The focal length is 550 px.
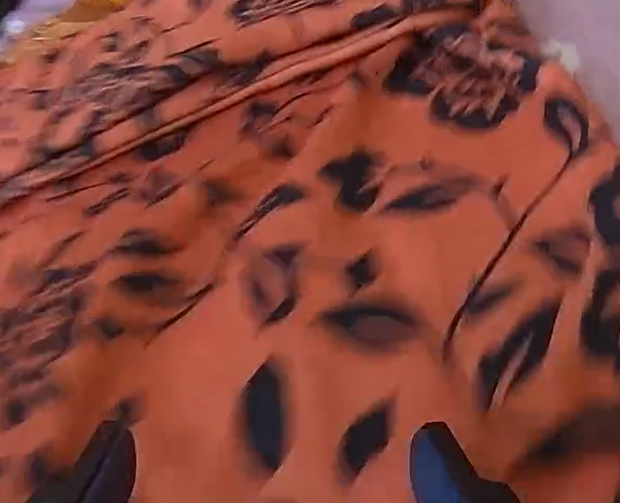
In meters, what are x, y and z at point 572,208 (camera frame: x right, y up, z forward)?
(0.077, 0.013, 0.146)

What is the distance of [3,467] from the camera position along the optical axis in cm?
16.8

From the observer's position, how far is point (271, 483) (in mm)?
138

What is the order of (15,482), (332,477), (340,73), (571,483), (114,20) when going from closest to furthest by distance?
(571,483) < (332,477) < (15,482) < (340,73) < (114,20)

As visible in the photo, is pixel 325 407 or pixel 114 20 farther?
pixel 114 20

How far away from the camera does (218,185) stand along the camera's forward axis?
205mm

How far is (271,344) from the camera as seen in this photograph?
0.160 metres

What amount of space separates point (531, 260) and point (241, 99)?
0.154 m

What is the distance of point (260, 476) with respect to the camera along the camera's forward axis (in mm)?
140

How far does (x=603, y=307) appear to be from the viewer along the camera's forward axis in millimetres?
128

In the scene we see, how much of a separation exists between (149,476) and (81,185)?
0.528 feet

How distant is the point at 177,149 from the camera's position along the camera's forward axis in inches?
9.58

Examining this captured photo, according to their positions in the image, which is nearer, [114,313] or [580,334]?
[580,334]

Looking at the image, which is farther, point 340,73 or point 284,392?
point 340,73

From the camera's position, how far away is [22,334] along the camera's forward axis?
202 millimetres

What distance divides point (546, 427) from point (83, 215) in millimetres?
208

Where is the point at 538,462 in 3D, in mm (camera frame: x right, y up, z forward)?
(56, -50, 116)

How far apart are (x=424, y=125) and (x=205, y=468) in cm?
13.8

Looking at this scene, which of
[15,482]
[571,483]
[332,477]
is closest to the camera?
[571,483]

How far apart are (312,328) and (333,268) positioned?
0.021 metres

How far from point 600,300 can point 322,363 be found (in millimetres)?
80

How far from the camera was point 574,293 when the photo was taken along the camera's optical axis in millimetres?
134

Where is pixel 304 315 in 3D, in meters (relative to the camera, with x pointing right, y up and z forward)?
(-0.002, -0.019, 0.162)
